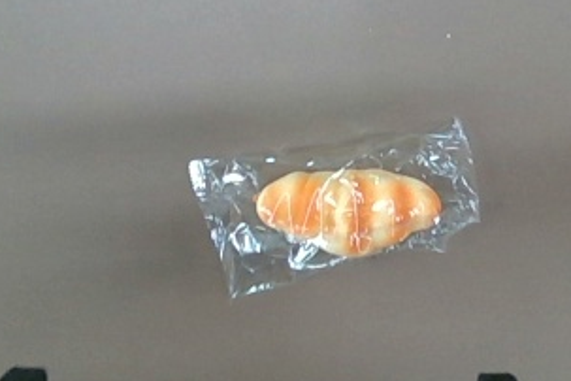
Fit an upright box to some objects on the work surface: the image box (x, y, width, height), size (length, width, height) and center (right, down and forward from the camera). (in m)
plastic wrapped bread roll: [188, 121, 291, 177], [0.204, 0.104, 0.037], [0.042, 0.015, 0.534] m

